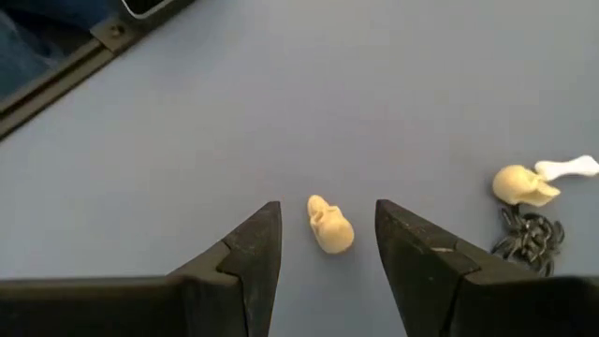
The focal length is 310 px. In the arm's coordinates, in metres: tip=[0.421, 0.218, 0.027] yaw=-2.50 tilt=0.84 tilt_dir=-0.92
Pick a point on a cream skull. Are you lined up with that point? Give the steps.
Cream skull: at (329, 225)
Spot straight below the gripper: (326, 226)
Error right in the picture ≈ 0.002 m
Error up in the picture ≈ 0.001 m
Picture right, in the arm's axes = (cos(yaw), sin(yaw)) = (cos(-2.50), sin(-2.50)) = (-0.801, -0.598)
Picture up, in the arm's axes = (-sin(yaw), cos(yaw)) = (0.598, -0.801)
Move = error right × picture right + error up × picture up = 0.002 × (-0.801, -0.598) + 0.001 × (0.598, -0.801) = (-0.001, -0.002) m
New position = tip + move = (0.421, 0.218) + (-0.001, -0.002) = (0.420, 0.216) m
Distance to move = √((-0.001)² + (-0.002)²) = 0.002 m
Lined up (within 0.02 m)? 0.002 < 0.02, so yes
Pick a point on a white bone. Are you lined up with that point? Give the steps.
White bone: at (569, 168)
Spot straight below the gripper: (326, 226)
Error right in the picture ≈ 0.111 m
Error up in the picture ≈ 0.028 m
Picture right, in the arm's axes = (cos(yaw), sin(yaw)) = (cos(-2.50), sin(-2.50)) = (-0.801, -0.598)
Picture up, in the arm's axes = (-sin(yaw), cos(yaw)) = (0.598, -0.801)
Move = error right × picture right + error up × picture up = 0.111 × (-0.801, -0.598) + 0.028 × (0.598, -0.801) = (-0.072, -0.089) m
New position = tip + move = (0.421, 0.218) + (-0.072, -0.089) = (0.349, 0.129) m
Distance to move = √((-0.072)² + (-0.089)²) = 0.114 m
Lined up (within 0.02 m)? 0.114 ≥ 0.02, so no
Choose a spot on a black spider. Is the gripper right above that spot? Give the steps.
Black spider: at (529, 233)
Spot straight below the gripper: (326, 226)
Error right in the picture ≈ 0.084 m
Error up in the picture ≈ -0.001 m
Picture right, in the arm's axes = (cos(yaw), sin(yaw)) = (cos(-2.50), sin(-2.50)) = (-0.801, -0.598)
Picture up, in the arm's axes = (-sin(yaw), cos(yaw)) = (0.598, -0.801)
Move = error right × picture right + error up × picture up = 0.084 × (-0.801, -0.598) + (-0.001) × (0.598, -0.801) = (-0.068, -0.049) m
New position = tip + move = (0.421, 0.218) + (-0.068, -0.049) = (0.353, 0.169) m
Distance to move = √((-0.068)² + (-0.049)²) = 0.084 m
Lined up (within 0.02 m)? 0.084 ≥ 0.02, so no
